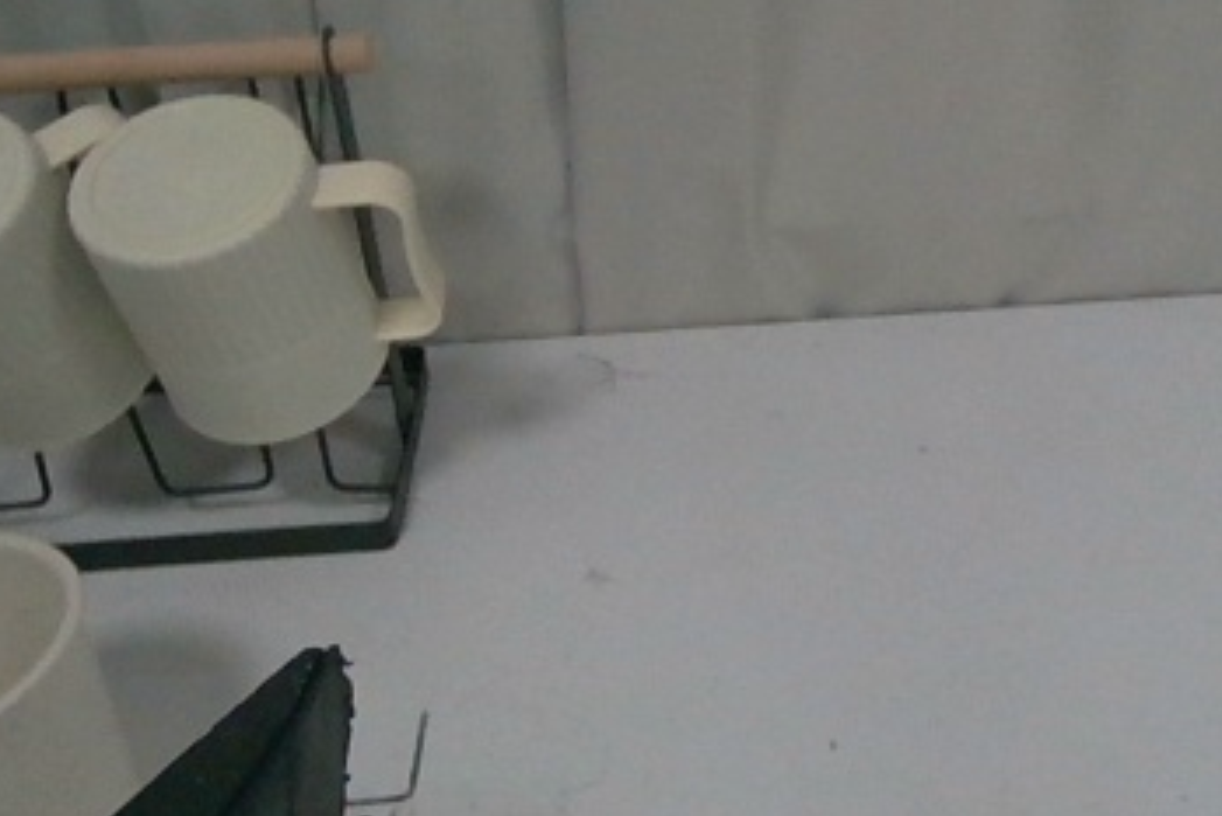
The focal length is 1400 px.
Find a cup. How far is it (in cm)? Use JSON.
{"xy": [211, 222], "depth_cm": 42.6}
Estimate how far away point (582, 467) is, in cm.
57.3
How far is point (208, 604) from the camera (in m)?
0.50
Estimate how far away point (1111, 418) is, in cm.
59.5
